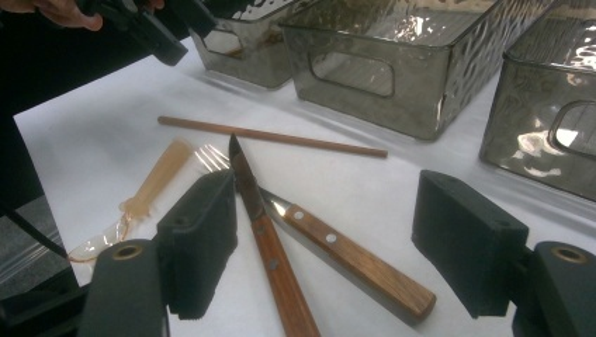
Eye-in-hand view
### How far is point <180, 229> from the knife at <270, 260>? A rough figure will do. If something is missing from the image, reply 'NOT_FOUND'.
117 millimetres

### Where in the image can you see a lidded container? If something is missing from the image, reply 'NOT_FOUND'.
NOT_FOUND

